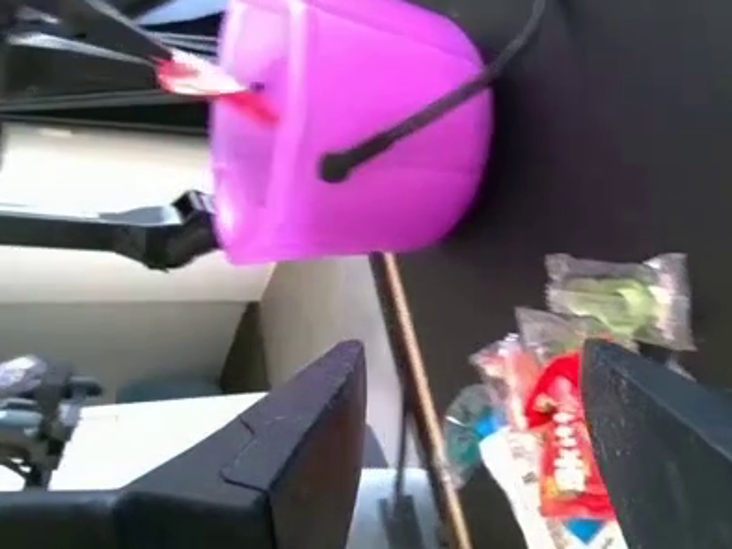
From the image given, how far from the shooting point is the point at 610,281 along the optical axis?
0.259m

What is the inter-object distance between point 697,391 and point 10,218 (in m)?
0.628

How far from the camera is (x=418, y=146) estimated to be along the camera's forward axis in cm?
30.7

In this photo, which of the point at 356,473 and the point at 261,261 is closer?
the point at 356,473

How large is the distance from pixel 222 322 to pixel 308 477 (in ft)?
12.884

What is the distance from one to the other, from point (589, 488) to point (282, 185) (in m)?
0.195

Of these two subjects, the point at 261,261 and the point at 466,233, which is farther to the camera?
the point at 466,233

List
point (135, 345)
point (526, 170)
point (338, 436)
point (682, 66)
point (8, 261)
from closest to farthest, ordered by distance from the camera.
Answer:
point (338, 436) → point (682, 66) → point (526, 170) → point (8, 261) → point (135, 345)

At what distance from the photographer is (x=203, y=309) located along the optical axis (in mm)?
3798

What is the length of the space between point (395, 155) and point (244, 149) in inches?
6.11

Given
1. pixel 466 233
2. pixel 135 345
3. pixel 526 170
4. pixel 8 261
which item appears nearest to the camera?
pixel 526 170

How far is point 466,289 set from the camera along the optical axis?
0.375 m

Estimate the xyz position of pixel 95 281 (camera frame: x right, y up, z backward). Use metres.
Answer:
(-1.484, -0.038, -3.501)

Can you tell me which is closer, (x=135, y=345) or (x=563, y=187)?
(x=563, y=187)

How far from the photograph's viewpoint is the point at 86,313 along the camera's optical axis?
3.615m

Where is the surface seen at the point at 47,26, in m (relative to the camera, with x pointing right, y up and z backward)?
(-0.159, 0.125, -0.315)

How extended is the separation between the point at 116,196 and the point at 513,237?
303.8cm

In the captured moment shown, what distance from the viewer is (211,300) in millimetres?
3762

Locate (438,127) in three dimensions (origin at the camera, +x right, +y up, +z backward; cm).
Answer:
(3.8, 7.6, -30.9)

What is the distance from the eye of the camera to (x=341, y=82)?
0.914ft

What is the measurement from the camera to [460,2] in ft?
1.249

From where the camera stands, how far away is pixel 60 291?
3489 mm

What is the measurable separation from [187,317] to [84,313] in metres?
0.552
